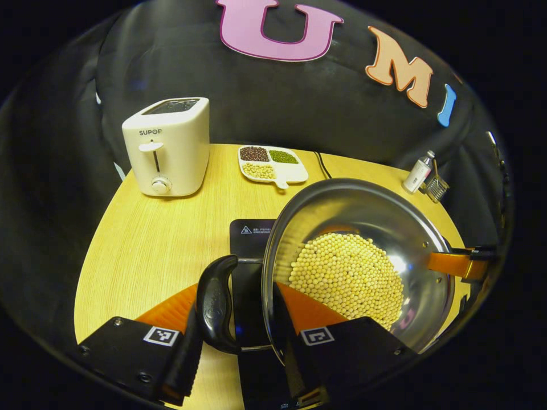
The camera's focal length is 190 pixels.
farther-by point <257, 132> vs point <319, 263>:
0.274 metres
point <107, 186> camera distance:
0.369 metres
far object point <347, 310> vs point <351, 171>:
point <351, 171>
